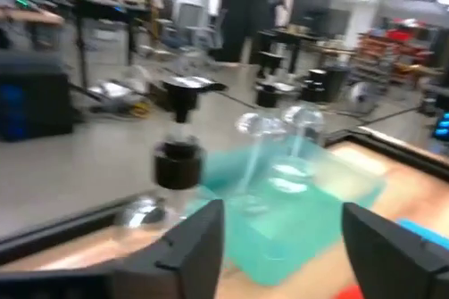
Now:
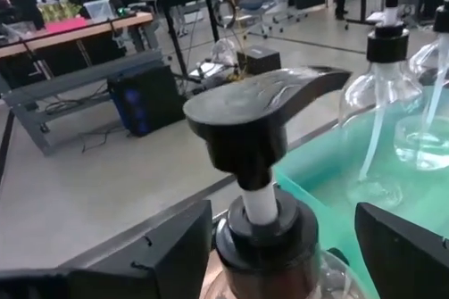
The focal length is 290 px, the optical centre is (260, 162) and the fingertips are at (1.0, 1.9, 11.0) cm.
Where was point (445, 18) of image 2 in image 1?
[307, 91]
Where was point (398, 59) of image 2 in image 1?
[273, 107]
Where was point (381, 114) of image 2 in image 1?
[259, 141]
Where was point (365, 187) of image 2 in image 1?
[241, 197]
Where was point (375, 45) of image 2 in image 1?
[261, 95]
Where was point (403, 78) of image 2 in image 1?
[275, 119]
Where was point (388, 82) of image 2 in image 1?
[265, 119]
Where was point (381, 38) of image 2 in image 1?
[265, 91]
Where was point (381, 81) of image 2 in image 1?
[262, 119]
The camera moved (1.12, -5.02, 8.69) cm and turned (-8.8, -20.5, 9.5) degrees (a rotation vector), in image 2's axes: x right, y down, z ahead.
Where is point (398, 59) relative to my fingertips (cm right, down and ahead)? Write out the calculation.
In image 1: (273, 107)
Lens distortion: small
With the camera's turn undone = (273, 107) rotated by (8.8, 20.5, -9.5) degrees = (371, 41)
Parallax in x = 371 - 398 = -27 px
Pixels from centre = 371 - 260 = 111 px
Depth = (focal length * move right - pixels from centre * move ahead) / parallax = (290 * 1.12 - 111 * 8.69) / (-27) = (324.8 - 964.59) / (-27) = -639.79 / (-27) = 23.7 cm
Right of the camera = (x - centre x) * depth / focal length = (398 - 260) * 23.7 / 290 = 11.3 cm
Down from the camera = (y - centre y) * depth / focal length = (59 - 162) * 23.7 / 290 = -8.4 cm
From the fingertips = (right, down, depth) - fingertips = (11.3, -8.4, 23.7) - (1.0, 1.9, 11.0) = (10.3, -10.3, 12.7) cm
Between the fingers? no
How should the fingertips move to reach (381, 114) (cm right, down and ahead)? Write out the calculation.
In image 1: (259, 141)
Lens distortion: small
With the camera's turn undone = (259, 141) rotated by (8.8, 20.5, -9.5) degrees = (360, 84)
Parallax in y = 84 - 114 = -30 px
Pixels from centre = 84 - 162 = -78 px
Depth = (focal length * move down - pixels from centre * move ahead) / parallax = (290 * (-5.02) - (-78) * 8.69) / (-30) = (-1455.8 - (-677.82)) / (-30) = -777.98 / (-30) = 25.9 cm
Right of the camera = (x - centre x) * depth / focal length = (381 - 260) * 25.9 / 290 = 10.8 cm
Down from the camera = (y - centre y) * depth / focal length = (114 - 162) * 25.9 / 290 = -4.3 cm
From the fingertips = (right, down, depth) - fingertips = (10.8, -4.3, 25.9) - (1.0, 1.9, 11.0) = (9.8, -6.2, 14.9) cm
Between the fingers? no
